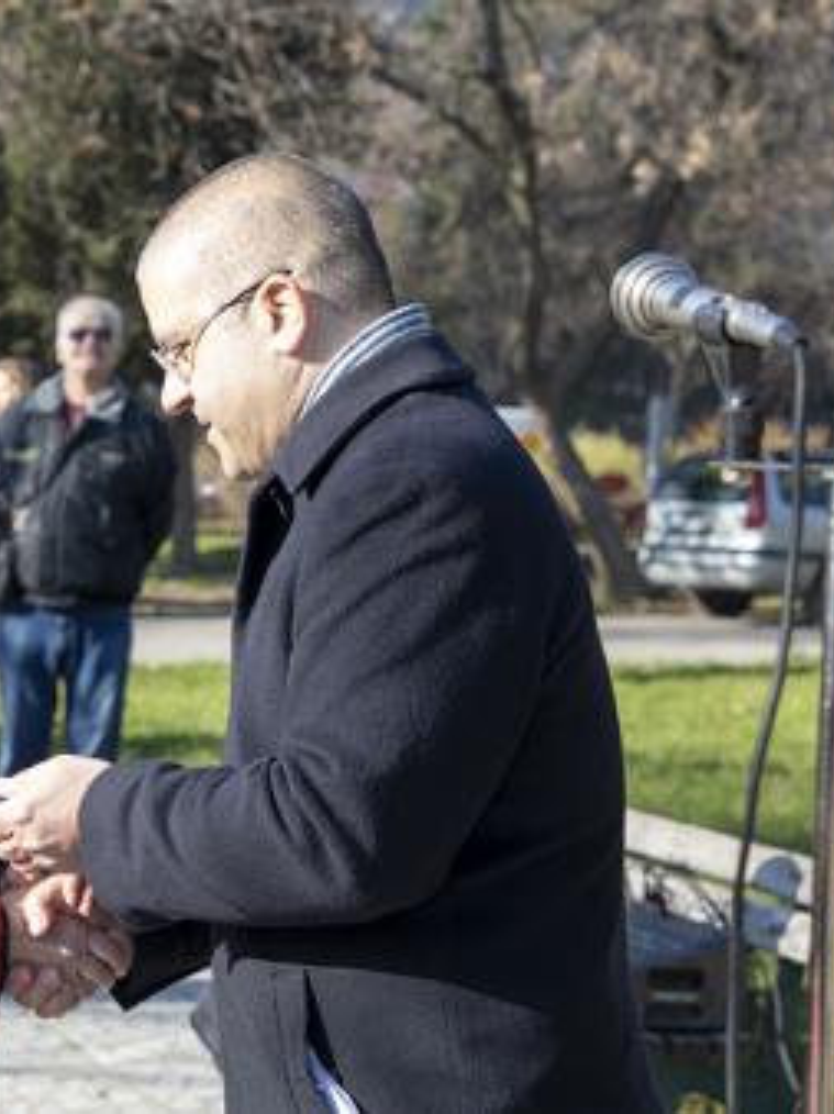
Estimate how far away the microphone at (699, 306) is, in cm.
413.7
